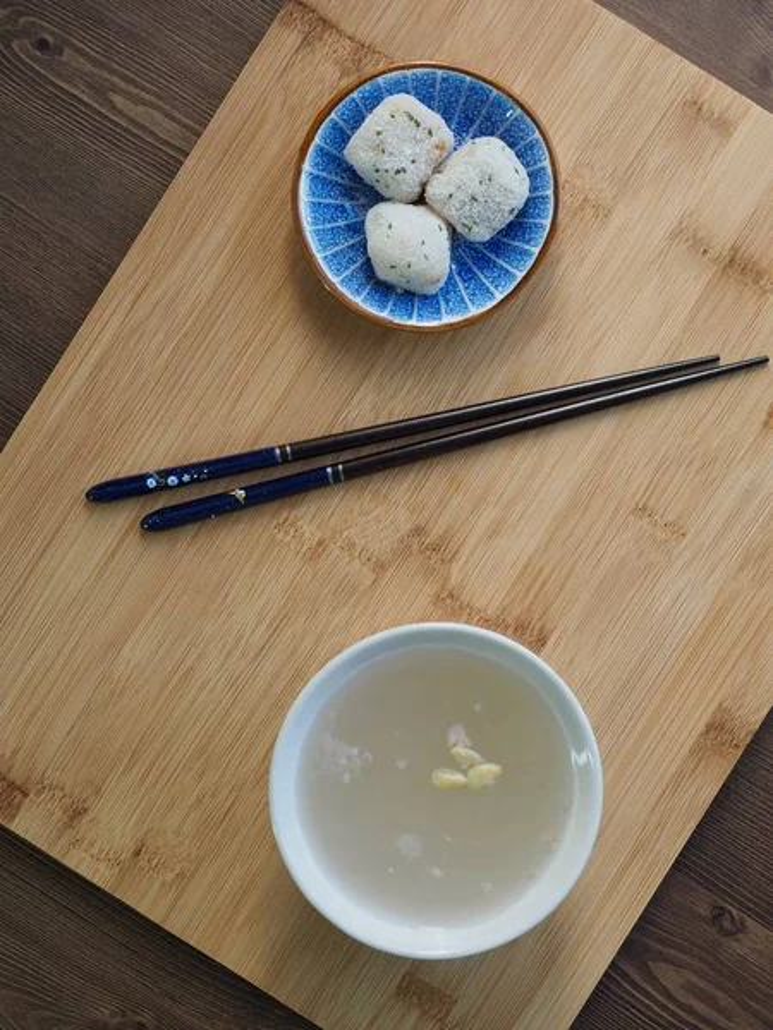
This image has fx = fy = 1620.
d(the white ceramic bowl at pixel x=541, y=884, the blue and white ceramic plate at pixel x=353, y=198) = 257mm
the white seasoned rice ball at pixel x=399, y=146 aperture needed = 34mm
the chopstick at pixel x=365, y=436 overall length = 236mm
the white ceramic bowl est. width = 116mm
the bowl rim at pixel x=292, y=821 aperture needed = 117mm
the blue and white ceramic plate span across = 97mm
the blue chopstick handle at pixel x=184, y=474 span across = 7mm
